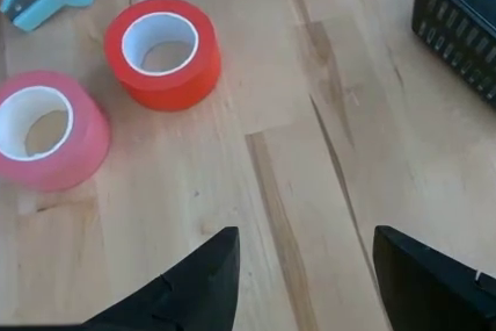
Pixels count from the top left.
### If the red tape roll at (161, 20) is struck on the side facing away from the pink tape roll at (35, 93), which way does it get knocked from the camera's view, left or right?
1) right 2) left
2

### Gust hitting the red tape roll at (161, 20) on its outward-facing side: would it move left or right in the photo?
1) right 2) left
1

### A scan reads the image's pixels row by row starting from the bottom. Which does it reach first, the red tape roll at (161, 20) or the pink tape roll at (35, 93)?
1) the pink tape roll 2) the red tape roll
1

### If you faced the camera, which of your ears, right or left, would be farther from the pink tape roll at (35, 93)?
1) right 2) left
2

